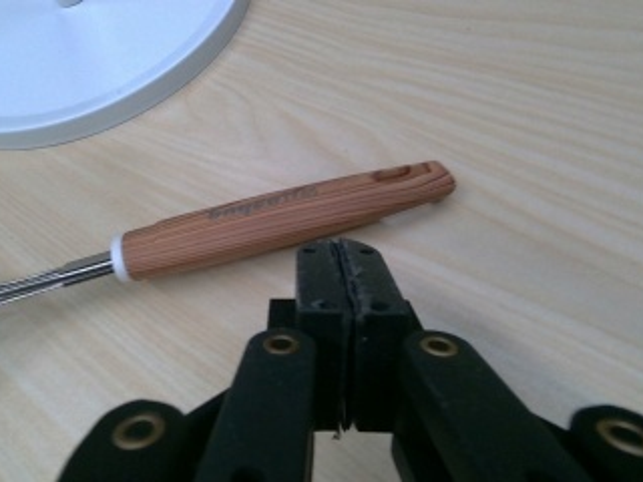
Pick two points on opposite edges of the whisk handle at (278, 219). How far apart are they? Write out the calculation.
Real size ≈ 11.9 cm
Opposite edges: (123, 259), (453, 176)
Size in the image = √((453 − 123)² + (259 − 176)²) = 340 px
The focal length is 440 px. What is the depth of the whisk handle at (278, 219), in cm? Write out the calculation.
Distance from the camera = focal length × real size / size in the image = 440 × 11.9 / 340 = 15.4 cm
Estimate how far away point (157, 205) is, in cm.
18.5
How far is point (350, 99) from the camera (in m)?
0.196
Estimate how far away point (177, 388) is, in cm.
14.7
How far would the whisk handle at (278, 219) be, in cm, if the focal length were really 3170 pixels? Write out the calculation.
Distance from the camera = focal length × real size / size in the image = 3170 × 11.9 / 340 = 111.0 cm
